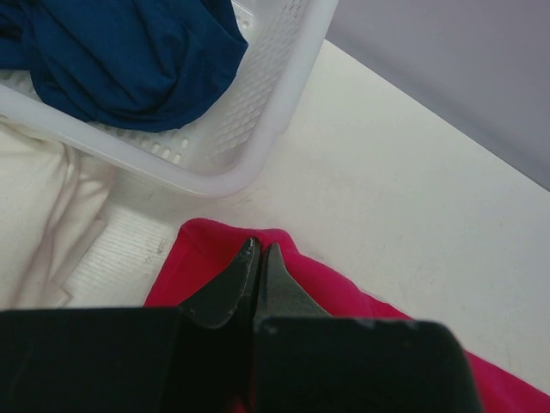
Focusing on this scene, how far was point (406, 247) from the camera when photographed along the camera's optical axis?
36.3 centimetres

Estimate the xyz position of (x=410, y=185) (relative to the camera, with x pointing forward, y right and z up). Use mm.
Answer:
(383, 156, 28)

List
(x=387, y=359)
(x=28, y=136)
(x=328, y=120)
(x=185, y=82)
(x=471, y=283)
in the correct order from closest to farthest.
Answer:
(x=387, y=359), (x=28, y=136), (x=185, y=82), (x=328, y=120), (x=471, y=283)

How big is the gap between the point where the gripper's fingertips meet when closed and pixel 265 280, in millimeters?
52

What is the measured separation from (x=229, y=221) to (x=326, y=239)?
96 mm

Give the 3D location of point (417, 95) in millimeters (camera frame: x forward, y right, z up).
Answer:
(415, 178, 143)

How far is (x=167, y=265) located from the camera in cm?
26.4

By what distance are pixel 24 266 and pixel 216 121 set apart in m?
0.17

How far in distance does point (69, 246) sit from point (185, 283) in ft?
0.29

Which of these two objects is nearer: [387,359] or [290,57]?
[387,359]

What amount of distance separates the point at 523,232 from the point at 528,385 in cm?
18.6

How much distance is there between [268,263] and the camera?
11.2 cm

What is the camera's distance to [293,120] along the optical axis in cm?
34.0

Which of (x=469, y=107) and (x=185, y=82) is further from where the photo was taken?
(x=469, y=107)

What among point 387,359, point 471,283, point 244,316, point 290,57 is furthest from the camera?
point 471,283

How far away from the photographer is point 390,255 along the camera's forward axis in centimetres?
35.3

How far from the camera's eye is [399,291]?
348 mm

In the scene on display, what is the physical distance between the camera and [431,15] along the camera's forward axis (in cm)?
32.7

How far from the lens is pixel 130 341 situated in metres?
0.03

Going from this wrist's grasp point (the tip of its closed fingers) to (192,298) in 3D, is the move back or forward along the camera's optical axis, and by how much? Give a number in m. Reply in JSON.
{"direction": "back", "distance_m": 0.064}

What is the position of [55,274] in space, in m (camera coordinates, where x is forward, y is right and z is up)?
(0.211, -0.138, -0.040)

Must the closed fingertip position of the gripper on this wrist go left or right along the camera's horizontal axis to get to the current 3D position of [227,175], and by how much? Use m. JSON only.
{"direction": "left", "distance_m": 0.021}

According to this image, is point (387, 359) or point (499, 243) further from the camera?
point (499, 243)

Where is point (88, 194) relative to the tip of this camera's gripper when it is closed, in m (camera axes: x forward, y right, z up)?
(0.063, -0.112, 0.027)

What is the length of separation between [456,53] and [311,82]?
158 mm

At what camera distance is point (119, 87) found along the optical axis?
0.24 m

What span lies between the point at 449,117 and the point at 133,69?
378mm
